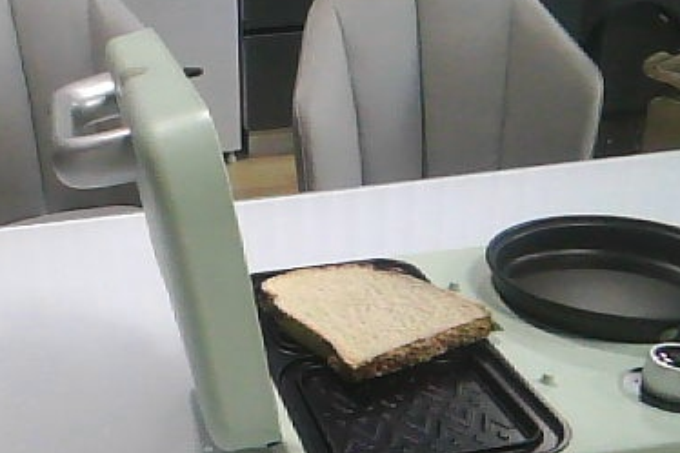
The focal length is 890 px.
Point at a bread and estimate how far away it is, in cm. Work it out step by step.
Position in the image: (373, 319)
Edges: (279, 322), (490, 322)
Size in the image = 490 − 279 = 211 px
Physical size ≈ 12.7 cm
Distance from the camera = focal length × physical size / size in the image = 890 × 12.7 / 211 = 53.6 cm
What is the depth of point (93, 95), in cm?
48.4
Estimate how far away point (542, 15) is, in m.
1.373
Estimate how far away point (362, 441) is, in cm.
46.5
